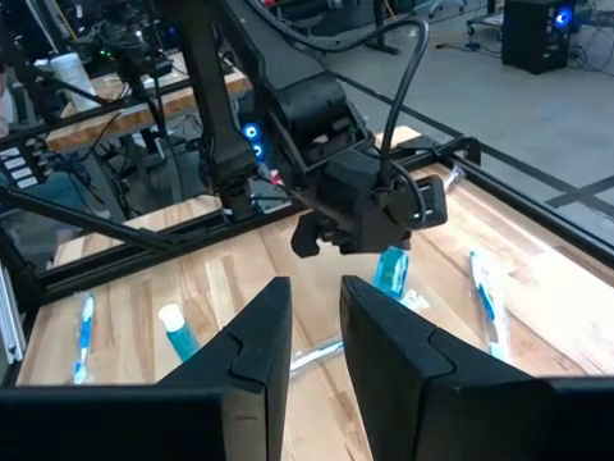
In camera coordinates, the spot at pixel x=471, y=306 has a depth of 489 mm.
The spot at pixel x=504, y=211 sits 616 mm from the camera.
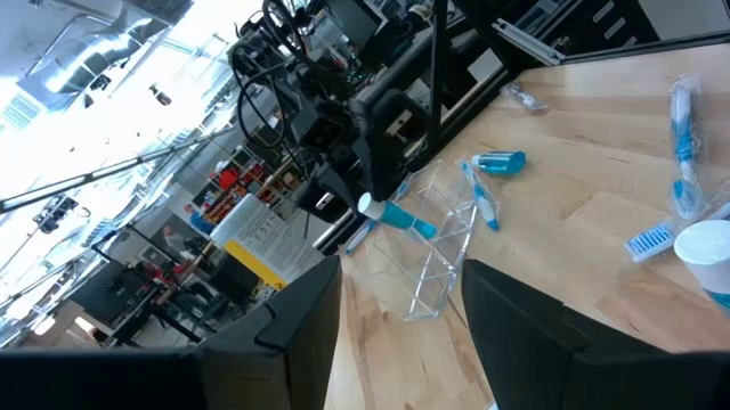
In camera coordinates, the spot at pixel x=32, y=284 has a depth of 3472 mm.
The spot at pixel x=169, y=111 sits 3660 mm from the camera.
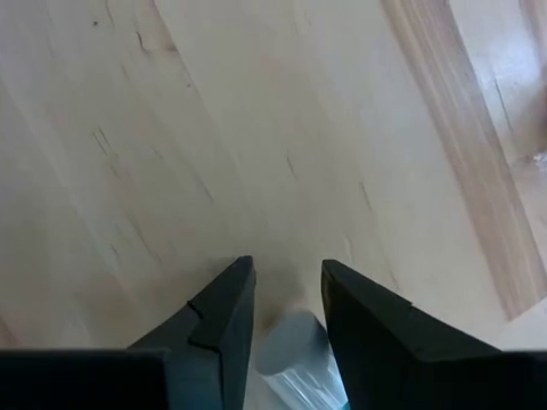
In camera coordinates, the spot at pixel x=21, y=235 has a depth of 94 mm.
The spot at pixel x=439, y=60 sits 123 mm from the camera.
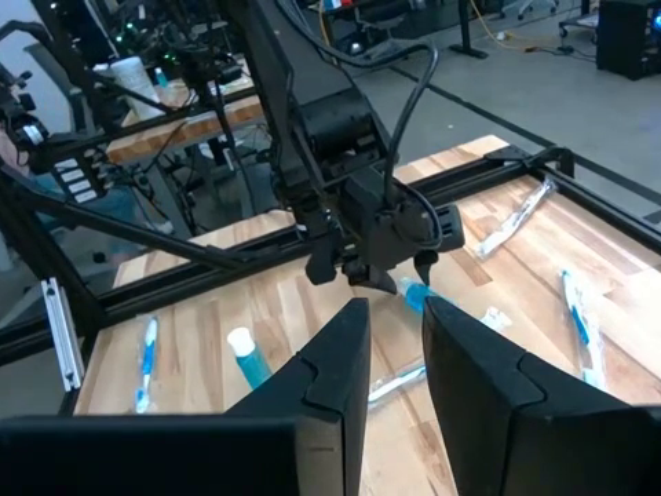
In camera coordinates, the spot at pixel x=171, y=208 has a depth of 1897 mm.
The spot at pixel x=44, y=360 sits 683 mm from the camera.
